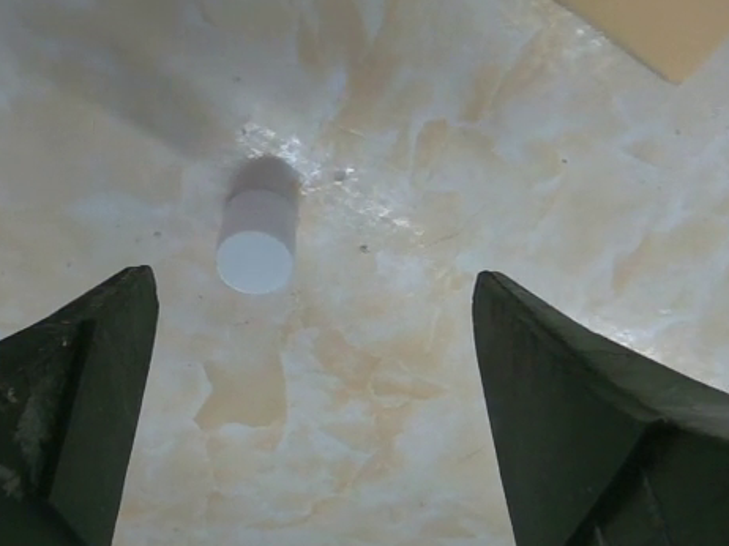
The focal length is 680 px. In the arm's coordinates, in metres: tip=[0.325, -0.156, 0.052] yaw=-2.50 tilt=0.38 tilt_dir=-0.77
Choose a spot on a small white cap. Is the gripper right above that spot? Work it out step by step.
Small white cap: pixel (254, 256)
Where the gripper would land: (318, 206)
Error right in the image ≈ -0.014 m
Error up in the image ≈ -0.003 m
Image right, in the arm's axes = (cos(yaw), sin(yaw)) = (cos(-2.50), sin(-2.50)) = (-0.801, -0.598)
Image up, in the arm's axes = (-sin(yaw), cos(yaw)) = (0.598, -0.801)
Move = error right × image right + error up × image up = -0.014 × (-0.801, -0.598) + (-0.003) × (0.598, -0.801) = (0.009, 0.011) m
Target = tip + move = (0.325, -0.156) + (0.009, 0.011) = (0.334, -0.145) m
Length of the move = √(0.009² + 0.011²) = 0.014 m
Lined up (within 0.02 m)? 0.014 < 0.02, so yes
